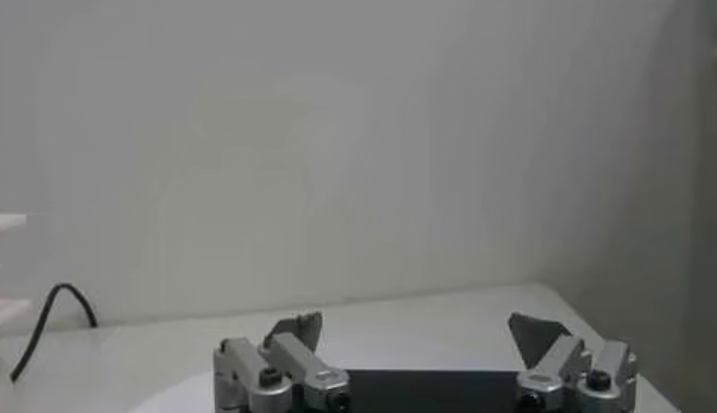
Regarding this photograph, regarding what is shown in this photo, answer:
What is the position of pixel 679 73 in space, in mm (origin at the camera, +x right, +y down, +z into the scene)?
(416, -172, 608)

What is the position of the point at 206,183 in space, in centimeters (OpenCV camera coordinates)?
(-19.1, -2.9, 64.1)

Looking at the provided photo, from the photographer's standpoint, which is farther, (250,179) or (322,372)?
(250,179)

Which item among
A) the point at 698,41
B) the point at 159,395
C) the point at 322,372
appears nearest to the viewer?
the point at 322,372

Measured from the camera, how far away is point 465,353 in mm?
486

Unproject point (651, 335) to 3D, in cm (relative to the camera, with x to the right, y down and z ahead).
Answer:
(41.5, 18.2, 66.9)

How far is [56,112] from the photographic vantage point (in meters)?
0.634

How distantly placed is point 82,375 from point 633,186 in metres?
0.693

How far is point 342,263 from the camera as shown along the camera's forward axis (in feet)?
2.151

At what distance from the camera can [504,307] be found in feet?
1.925

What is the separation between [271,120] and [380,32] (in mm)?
172

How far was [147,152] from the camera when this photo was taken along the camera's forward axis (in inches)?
25.05

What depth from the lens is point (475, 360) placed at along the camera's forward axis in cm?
47.1

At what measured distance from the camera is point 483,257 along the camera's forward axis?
65.3cm

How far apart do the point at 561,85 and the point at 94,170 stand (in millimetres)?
600

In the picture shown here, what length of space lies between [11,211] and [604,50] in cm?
78.3

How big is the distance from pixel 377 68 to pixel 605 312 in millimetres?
454

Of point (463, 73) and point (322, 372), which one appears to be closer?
point (322, 372)

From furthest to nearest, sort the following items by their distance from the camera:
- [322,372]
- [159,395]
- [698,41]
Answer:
[698,41]
[159,395]
[322,372]

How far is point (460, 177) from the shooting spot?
635mm

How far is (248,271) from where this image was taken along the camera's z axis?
659 millimetres

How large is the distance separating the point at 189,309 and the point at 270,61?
33.7 cm
